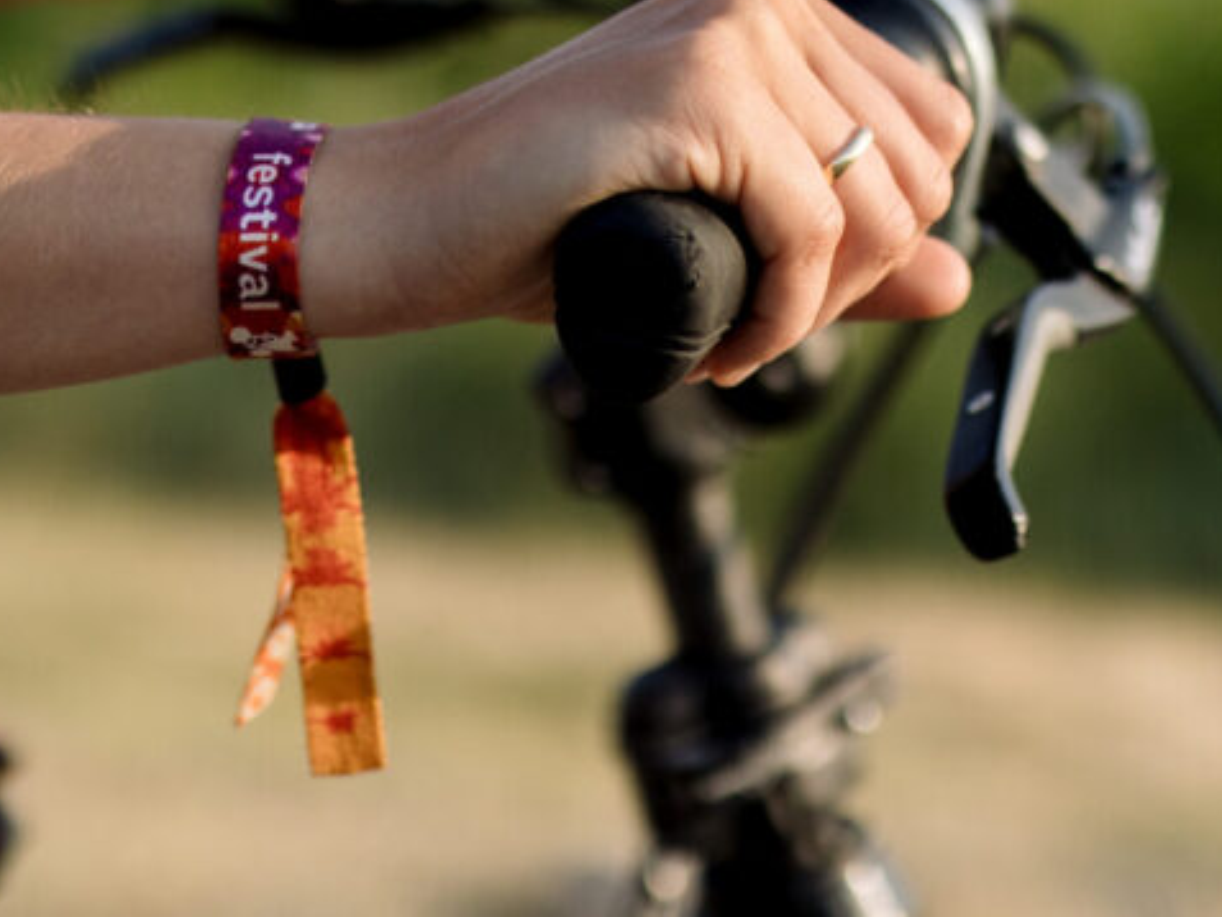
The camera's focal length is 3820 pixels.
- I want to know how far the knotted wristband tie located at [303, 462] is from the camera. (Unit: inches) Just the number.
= 26.3
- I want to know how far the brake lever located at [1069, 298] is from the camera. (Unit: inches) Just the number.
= 29.2
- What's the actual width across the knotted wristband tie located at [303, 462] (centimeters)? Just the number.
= 1.3
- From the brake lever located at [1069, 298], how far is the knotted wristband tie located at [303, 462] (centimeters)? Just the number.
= 16.6
